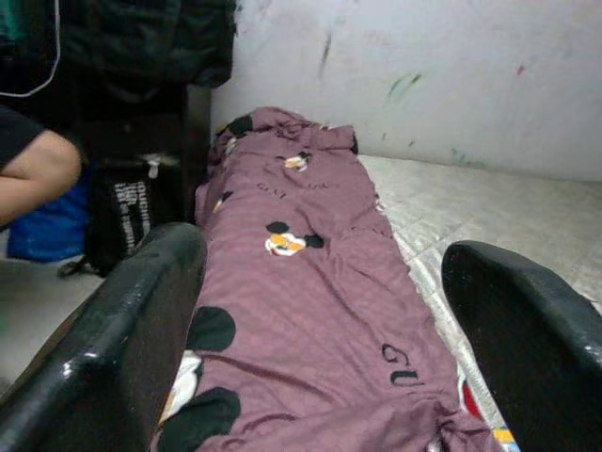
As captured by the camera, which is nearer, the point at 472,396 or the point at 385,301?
the point at 472,396

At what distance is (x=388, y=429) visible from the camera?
1.320ft

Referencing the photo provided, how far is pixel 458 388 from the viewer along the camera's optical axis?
0.52 metres

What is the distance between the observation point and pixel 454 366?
546 mm

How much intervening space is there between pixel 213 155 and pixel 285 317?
3.011 ft

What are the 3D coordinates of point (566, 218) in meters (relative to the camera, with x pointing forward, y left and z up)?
(1.202, -0.832, 0.021)

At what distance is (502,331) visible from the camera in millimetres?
77

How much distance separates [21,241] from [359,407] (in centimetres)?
121.2

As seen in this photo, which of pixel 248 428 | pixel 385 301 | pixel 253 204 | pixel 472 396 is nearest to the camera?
pixel 248 428

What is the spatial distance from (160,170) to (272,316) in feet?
2.33

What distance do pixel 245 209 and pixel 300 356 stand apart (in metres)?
0.45

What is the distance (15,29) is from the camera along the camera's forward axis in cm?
99.4

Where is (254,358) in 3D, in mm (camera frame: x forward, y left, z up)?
(518, 67, -180)

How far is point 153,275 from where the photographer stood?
7.0 centimetres

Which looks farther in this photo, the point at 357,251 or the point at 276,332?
the point at 357,251

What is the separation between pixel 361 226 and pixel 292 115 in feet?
2.14

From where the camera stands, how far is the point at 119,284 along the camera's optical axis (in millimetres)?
66

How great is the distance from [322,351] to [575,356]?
0.51 meters

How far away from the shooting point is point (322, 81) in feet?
4.47

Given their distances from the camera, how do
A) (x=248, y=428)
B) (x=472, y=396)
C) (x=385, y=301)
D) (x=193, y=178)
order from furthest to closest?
1. (x=193, y=178)
2. (x=385, y=301)
3. (x=472, y=396)
4. (x=248, y=428)

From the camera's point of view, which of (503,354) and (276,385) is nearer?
(503,354)

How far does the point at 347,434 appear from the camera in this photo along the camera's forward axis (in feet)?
1.28

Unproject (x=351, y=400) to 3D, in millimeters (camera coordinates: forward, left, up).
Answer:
(469, -58, -216)
